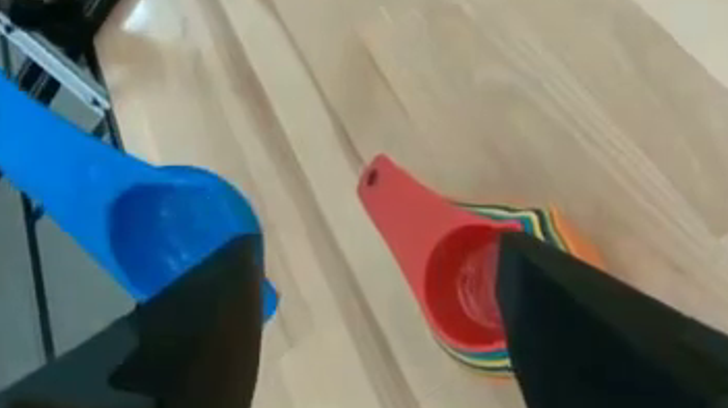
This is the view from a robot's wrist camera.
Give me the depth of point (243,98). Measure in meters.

0.556

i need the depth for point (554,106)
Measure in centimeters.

38.1

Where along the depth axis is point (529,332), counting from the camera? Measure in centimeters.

9.5

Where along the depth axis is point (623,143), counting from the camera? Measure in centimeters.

35.5

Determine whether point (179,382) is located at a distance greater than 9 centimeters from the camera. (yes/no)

no

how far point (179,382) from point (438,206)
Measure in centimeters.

28.4

